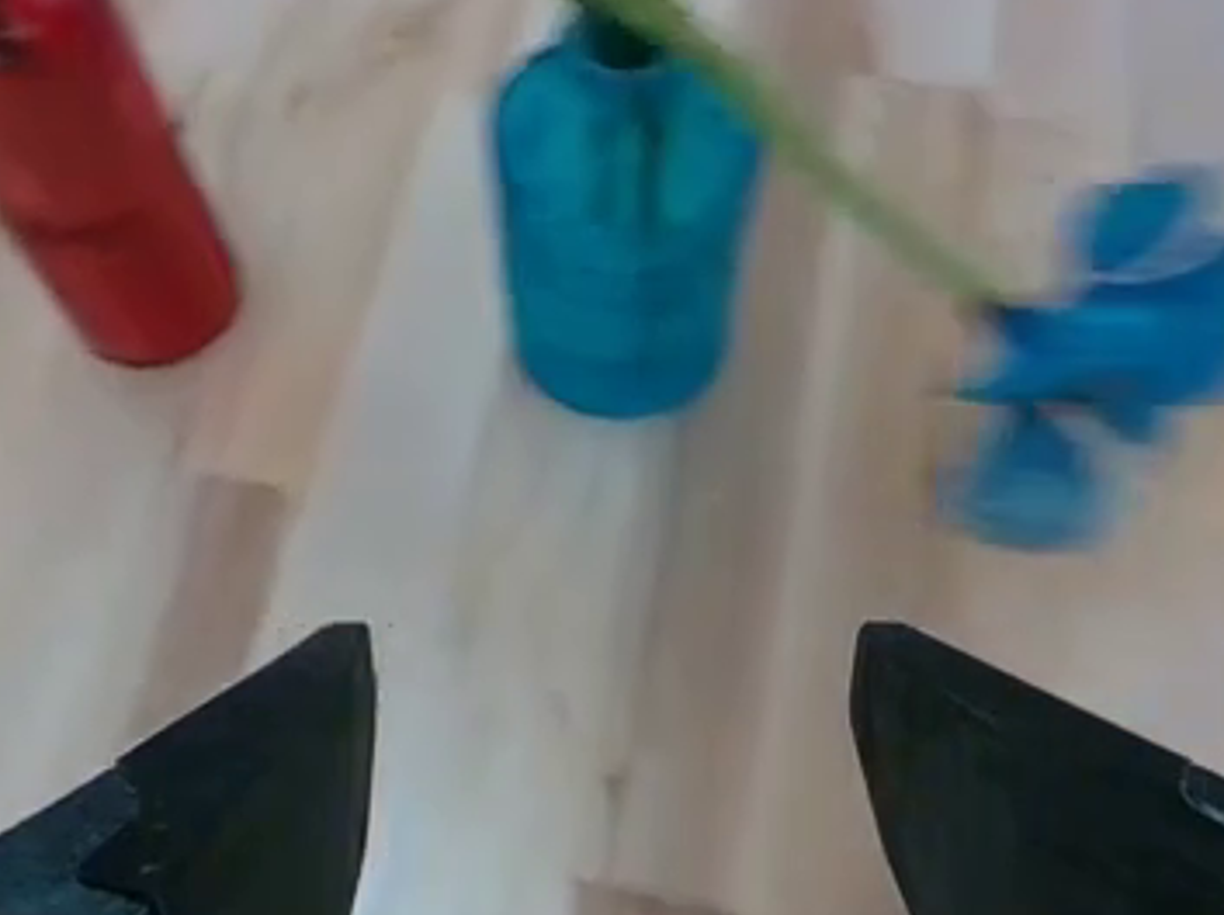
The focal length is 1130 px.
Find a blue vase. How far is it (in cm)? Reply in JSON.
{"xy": [625, 150], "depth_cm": 23.7}
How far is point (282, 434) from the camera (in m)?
0.318
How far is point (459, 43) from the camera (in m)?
0.380
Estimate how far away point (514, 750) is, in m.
0.275
